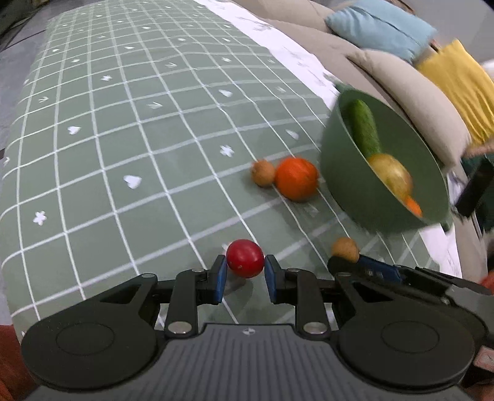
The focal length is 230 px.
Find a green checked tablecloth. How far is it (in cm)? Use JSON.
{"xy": [123, 138], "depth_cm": 20.3}
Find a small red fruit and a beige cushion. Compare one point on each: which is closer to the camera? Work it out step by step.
Small red fruit: pixel (245, 258), depth: about 14.7 cm
Beige cushion: pixel (410, 102), depth: about 44.3 cm
Comparison: 14.7 < 44.3
Closer: small red fruit
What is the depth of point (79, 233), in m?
0.15
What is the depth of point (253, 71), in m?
0.34
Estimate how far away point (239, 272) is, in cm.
14.8
